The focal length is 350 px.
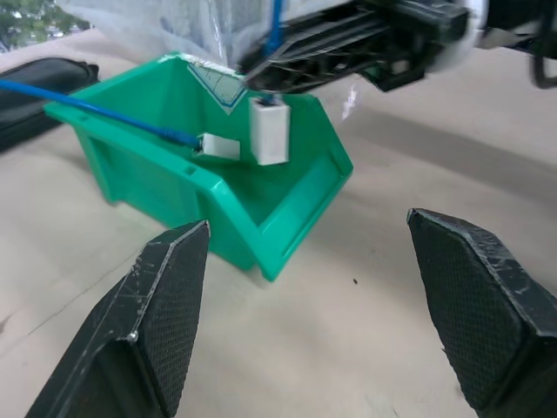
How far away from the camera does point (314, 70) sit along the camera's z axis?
15.8 cm

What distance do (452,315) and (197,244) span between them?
63 millimetres

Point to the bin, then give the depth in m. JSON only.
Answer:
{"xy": [288, 222], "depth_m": 0.220}

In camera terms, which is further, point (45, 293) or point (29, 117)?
point (29, 117)

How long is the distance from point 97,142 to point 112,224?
0.198 feet

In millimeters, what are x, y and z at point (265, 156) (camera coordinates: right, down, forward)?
(-8, -33, 211)

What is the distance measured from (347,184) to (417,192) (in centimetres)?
5.5

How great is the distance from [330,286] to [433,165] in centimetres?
15.8

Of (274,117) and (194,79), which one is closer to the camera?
(274,117)

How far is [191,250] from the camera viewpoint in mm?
83

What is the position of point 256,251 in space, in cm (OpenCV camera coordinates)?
(-1.3, 2.4, 19.9)

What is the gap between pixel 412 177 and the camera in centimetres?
28.6

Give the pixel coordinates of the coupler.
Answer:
(268, 131)

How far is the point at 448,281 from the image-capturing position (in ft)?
0.259

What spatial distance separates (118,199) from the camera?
268mm

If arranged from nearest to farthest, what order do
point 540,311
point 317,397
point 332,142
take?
point 540,311, point 317,397, point 332,142

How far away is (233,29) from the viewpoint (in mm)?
305

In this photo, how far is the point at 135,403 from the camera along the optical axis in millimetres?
62

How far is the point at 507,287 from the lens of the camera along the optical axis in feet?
0.204
